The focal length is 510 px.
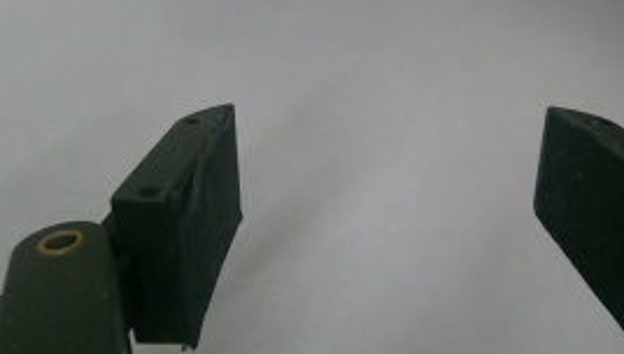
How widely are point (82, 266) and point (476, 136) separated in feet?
0.48

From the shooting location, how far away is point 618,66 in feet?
0.69

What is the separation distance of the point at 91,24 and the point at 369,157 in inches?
3.91

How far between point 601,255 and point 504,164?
101 millimetres

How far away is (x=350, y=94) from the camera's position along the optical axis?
17.5 centimetres

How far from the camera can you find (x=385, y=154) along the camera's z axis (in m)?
0.17

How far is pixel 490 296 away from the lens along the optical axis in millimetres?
161

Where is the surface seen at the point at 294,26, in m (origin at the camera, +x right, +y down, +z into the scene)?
(-0.006, -0.054, 0.180)

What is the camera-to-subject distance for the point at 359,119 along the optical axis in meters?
0.17

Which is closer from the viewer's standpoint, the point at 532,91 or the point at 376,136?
the point at 376,136

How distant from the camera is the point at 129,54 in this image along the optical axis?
0.16m

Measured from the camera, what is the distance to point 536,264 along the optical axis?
16.9 cm

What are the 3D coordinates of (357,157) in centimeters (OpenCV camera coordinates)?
(1.5, -0.7, 16.7)

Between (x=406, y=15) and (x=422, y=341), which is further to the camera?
(x=406, y=15)

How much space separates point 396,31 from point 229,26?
6.4 cm

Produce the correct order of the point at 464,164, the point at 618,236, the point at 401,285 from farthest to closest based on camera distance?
1. the point at 464,164
2. the point at 401,285
3. the point at 618,236

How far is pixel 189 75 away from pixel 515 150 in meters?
0.12

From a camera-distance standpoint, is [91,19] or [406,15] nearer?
[91,19]

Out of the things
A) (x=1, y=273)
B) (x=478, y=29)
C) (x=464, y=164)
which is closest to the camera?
(x=1, y=273)

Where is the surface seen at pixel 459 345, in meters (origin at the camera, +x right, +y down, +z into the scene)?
(0.045, 0.050, 0.153)

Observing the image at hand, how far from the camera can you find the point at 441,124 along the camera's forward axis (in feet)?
0.59

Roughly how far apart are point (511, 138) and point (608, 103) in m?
0.06

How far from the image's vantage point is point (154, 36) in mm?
166
